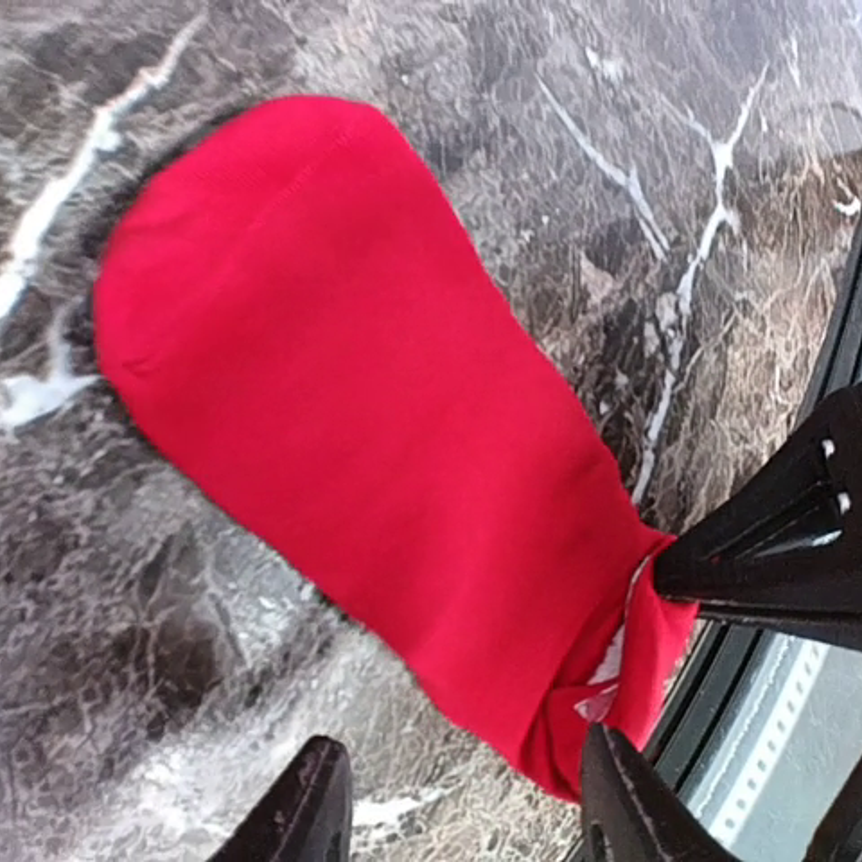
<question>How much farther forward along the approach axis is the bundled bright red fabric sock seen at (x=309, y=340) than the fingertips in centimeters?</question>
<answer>5.5 centimeters</answer>
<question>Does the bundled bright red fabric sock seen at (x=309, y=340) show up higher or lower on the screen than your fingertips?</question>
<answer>higher</answer>
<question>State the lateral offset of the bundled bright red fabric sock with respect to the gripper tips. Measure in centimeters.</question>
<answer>3.0 centimeters left</answer>
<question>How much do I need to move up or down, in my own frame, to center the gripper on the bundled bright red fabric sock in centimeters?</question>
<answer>5.3 centimeters up</answer>
